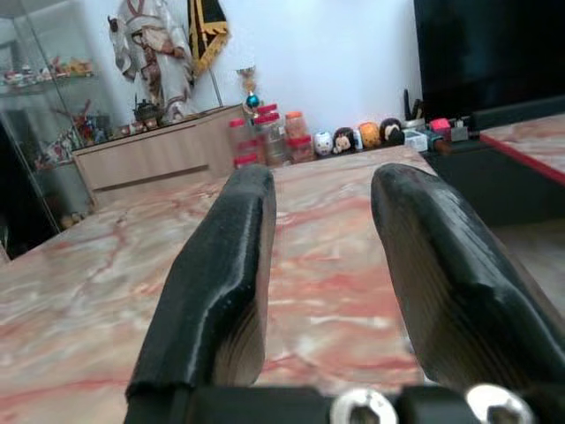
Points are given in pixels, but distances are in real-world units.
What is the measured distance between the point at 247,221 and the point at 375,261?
0.35 metres

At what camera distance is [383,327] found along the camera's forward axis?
28.7 cm

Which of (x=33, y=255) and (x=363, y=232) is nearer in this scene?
(x=363, y=232)

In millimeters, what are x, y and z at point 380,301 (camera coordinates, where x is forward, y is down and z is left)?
(321, 87, -91)

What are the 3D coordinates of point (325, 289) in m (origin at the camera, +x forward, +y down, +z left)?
(0.363, 0.086, -0.045)

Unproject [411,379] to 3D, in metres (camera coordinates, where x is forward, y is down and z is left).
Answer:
(0.233, 0.116, -0.088)

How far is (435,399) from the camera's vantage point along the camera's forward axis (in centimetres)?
5.8

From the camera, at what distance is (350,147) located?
1.82 metres

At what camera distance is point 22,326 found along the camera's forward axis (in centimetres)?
44.7

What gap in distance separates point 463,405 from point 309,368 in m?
0.23

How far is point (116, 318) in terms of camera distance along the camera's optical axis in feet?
1.34

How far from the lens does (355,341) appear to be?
28.0cm

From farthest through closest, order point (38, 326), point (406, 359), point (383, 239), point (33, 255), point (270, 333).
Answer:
1. point (33, 255)
2. point (38, 326)
3. point (270, 333)
4. point (406, 359)
5. point (383, 239)

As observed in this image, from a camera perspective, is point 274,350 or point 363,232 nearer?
point 274,350

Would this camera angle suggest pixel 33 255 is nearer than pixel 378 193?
No

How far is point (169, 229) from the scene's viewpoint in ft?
2.26

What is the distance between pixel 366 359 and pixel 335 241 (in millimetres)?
216

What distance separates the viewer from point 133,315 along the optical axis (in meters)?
0.40

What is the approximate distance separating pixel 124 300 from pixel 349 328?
11.73 inches

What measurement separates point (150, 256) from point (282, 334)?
13.29 inches

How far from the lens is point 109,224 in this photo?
838 mm

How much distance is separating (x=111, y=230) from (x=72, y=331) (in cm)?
42.4

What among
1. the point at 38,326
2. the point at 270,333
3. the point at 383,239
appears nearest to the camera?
the point at 383,239
